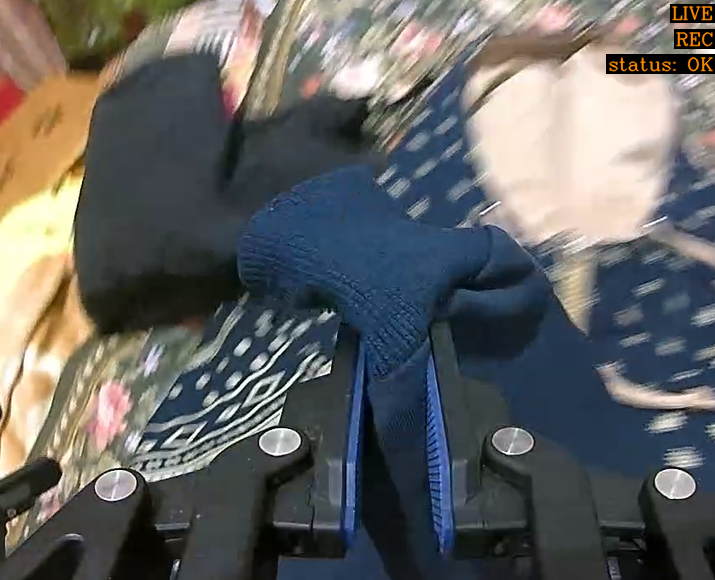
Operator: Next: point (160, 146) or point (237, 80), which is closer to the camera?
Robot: Point (160, 146).
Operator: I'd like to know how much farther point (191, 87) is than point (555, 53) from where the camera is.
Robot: 7 centimetres.
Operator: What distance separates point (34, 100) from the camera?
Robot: 83 centimetres.
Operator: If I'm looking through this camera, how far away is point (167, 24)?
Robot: 102 centimetres.
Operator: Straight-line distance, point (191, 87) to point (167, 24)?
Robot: 75 centimetres.
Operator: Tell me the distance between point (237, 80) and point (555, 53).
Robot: 41 centimetres.
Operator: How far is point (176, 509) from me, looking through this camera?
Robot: 7 centimetres.
